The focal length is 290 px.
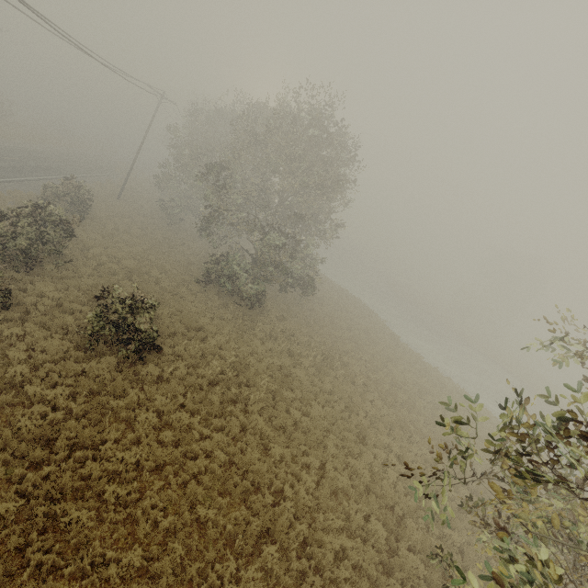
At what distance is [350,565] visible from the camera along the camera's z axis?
8.55 m

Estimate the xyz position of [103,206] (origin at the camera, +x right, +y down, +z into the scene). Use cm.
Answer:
(-1807, -831, 2786)

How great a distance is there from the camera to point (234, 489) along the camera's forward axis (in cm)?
914

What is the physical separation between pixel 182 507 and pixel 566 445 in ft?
29.5

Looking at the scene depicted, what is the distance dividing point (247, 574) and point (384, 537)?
484cm

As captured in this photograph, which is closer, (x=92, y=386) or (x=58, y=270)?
(x=92, y=386)

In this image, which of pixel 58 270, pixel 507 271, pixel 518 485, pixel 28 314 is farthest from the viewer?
pixel 507 271

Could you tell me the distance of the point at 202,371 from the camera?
13.1 meters

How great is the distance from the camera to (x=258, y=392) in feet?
43.0

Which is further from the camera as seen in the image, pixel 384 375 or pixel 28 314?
pixel 384 375

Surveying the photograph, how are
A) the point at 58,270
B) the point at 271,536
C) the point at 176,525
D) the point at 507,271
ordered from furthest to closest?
the point at 507,271, the point at 58,270, the point at 271,536, the point at 176,525

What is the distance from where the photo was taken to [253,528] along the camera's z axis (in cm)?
823

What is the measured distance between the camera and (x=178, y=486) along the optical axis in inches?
344

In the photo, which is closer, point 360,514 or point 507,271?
point 360,514

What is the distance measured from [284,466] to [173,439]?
4.03 m

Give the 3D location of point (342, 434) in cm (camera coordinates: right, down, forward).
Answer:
(224, 652, 1367)

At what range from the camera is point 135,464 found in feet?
28.8

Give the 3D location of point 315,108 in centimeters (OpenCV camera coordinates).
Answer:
(120, -1032, 1639)

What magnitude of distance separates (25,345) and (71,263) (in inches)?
329

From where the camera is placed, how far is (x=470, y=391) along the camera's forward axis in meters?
28.3

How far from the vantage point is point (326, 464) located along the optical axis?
11.3m
